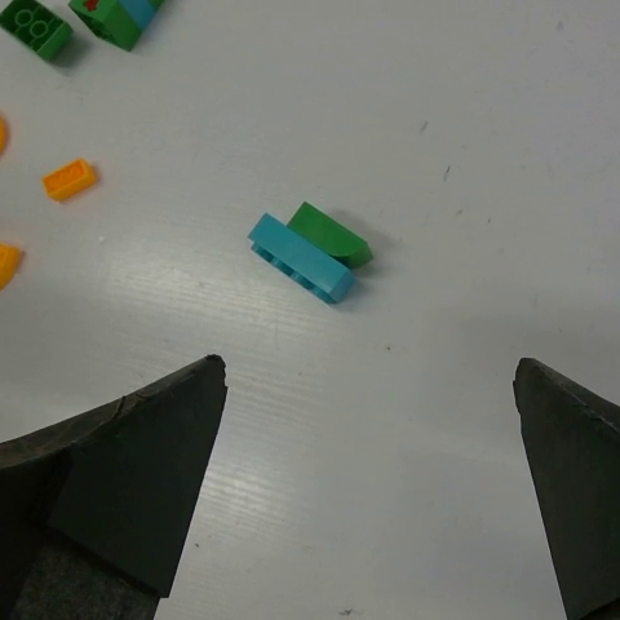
Operator: If the photo were a map with north at the top, would the green brick located at (115, 22) be south of the green lego located at (314, 225)?
Robot: No
Operator: Which of the green lego located at (314, 225) or the green brick located at (115, 22) would a wiper moving downward from the image's top border reach sooner?
Robot: The green brick
Operator: The arm nudges the green brick located at (115, 22) directly toward the green lego located at (314, 225). In which image direction does the green brick located at (115, 22) move, right or left?
Robot: Right
Operator: Which vertical line of a 3x3 composition grid lies farther from the green brick located at (115, 22): left or right?
Robot: Right
